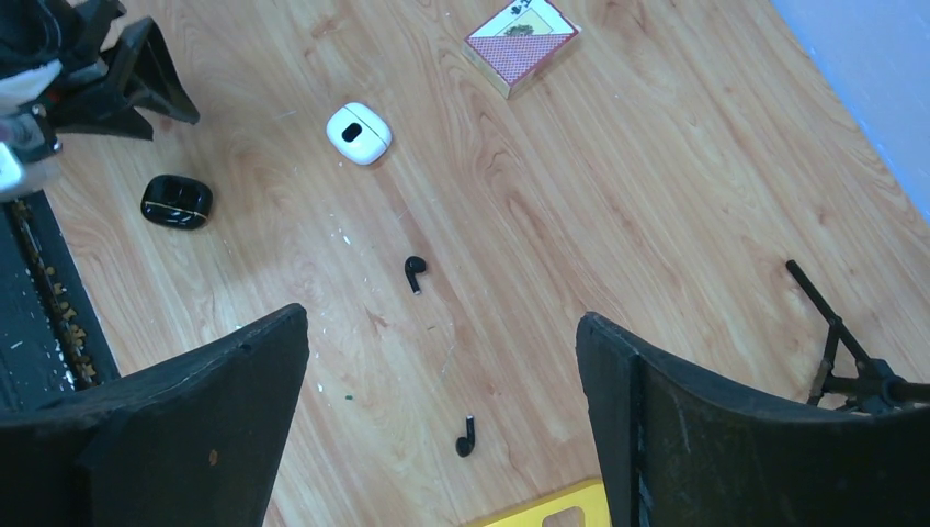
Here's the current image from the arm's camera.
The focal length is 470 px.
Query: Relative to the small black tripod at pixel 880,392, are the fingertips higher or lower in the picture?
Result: The fingertips are higher in the picture.
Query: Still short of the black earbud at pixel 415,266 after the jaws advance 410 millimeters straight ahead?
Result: No
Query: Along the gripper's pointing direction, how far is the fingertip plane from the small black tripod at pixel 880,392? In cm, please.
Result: The small black tripod at pixel 880,392: 6 centimeters.
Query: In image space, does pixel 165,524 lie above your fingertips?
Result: No.
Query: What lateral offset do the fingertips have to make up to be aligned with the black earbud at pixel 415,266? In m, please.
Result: Something like 0.03 meters left.
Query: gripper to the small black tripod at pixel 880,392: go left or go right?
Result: Right, judging by the image.
